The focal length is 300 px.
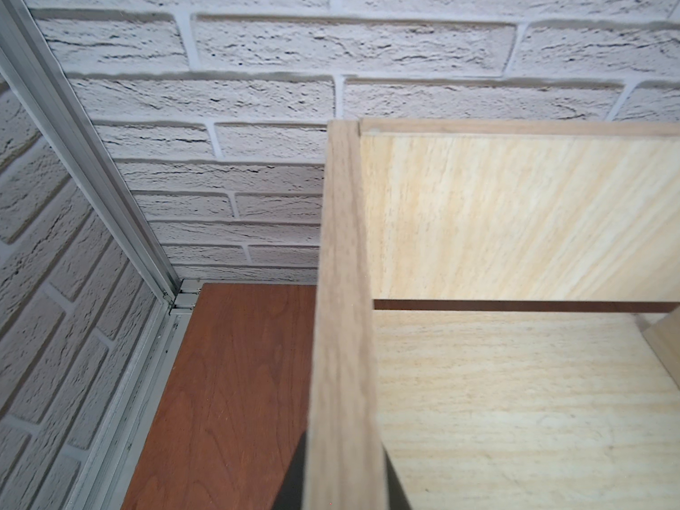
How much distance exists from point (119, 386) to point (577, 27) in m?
0.678

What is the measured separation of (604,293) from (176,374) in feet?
1.532

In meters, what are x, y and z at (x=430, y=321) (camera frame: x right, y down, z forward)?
(0.056, 0.038, 0.182)

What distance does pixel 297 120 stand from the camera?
345mm

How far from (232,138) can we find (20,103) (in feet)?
0.645

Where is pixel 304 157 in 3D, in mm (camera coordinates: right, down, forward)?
(-44, -111, 375)

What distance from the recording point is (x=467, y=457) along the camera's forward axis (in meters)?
0.139

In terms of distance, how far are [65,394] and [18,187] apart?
224 millimetres

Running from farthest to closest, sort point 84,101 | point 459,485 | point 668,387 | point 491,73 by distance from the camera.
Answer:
1. point 84,101
2. point 491,73
3. point 668,387
4. point 459,485

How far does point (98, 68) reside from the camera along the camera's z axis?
0.314m

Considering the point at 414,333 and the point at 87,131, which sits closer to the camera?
the point at 414,333

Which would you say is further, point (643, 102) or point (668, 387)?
point (643, 102)

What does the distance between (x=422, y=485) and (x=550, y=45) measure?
1.198 feet

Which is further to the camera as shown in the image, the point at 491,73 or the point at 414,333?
the point at 491,73

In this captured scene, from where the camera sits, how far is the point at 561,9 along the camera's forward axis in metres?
0.275

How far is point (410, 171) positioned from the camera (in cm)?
11.2

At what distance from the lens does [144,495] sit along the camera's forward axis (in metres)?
0.327

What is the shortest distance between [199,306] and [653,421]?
0.511m

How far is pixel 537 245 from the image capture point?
0.136 m

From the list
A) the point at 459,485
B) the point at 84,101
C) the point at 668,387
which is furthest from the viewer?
the point at 84,101

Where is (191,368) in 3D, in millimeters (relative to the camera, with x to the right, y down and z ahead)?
(-208, 150, 420)

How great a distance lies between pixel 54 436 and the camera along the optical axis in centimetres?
34.1

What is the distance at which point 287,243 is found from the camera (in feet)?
1.557
